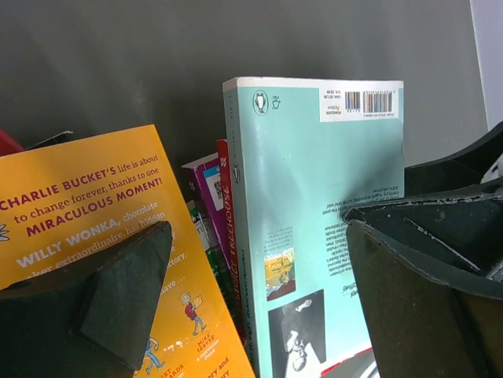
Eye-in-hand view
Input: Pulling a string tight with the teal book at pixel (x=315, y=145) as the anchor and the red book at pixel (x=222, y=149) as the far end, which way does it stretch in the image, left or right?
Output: left
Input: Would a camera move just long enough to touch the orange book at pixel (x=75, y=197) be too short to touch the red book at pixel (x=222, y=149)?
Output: yes
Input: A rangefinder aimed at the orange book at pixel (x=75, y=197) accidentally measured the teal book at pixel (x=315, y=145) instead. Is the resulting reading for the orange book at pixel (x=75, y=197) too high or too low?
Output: too high
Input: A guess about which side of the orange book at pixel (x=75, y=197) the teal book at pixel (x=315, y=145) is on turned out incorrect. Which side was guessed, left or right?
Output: left
